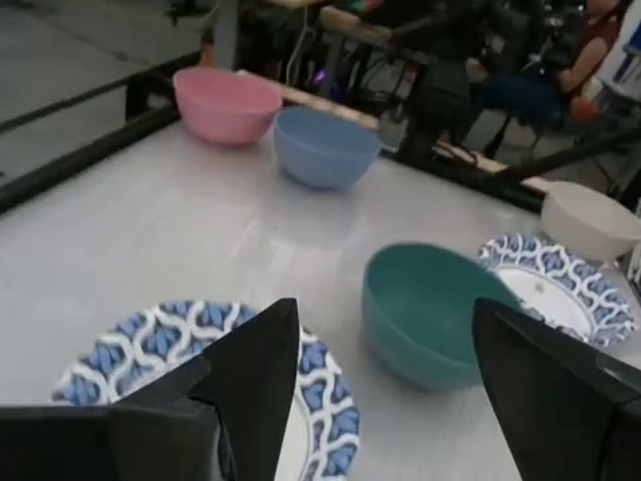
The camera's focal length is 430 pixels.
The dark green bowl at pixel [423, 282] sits 0.35 meters from the gripper's fingertips.
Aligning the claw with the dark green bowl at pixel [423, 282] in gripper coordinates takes 0.07 meters right and 0.14 meters down.
